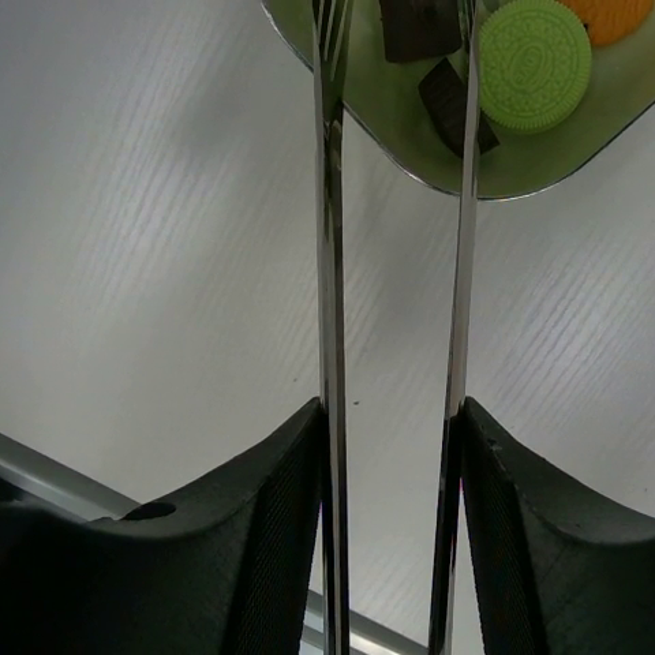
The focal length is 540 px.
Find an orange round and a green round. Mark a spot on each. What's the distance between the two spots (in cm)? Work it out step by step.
Orange round: pixel (609, 19), depth ~ 18.6 cm
Green round: pixel (535, 48), depth ~ 18.5 cm
Offset in the image plane ~ 2.8 cm
Depth offset = 18.6 - 18.5 = 0.1 cm
Straight-line distance = sqrt(offset in the image plane**2 + depth offset**2) = sqrt(2.8**2 + 0.1**2) = 2.8 cm
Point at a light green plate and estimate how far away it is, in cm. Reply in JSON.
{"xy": [636, 68], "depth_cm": 18.7}
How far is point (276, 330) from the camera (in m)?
0.235
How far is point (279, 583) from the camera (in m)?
0.083
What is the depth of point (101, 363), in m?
0.243
